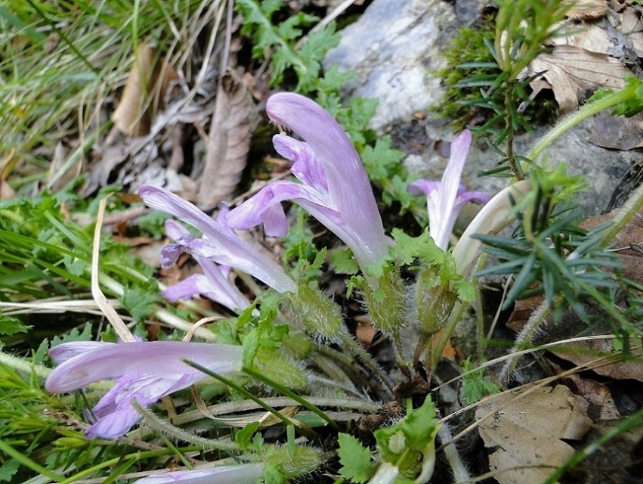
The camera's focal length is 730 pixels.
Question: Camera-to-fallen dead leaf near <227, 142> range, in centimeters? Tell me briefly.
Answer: 19.4 centimetres or so.

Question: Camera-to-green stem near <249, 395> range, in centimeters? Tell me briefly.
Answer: 11.7 centimetres or so.

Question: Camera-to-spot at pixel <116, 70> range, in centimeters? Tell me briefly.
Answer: 23.4 centimetres or so.

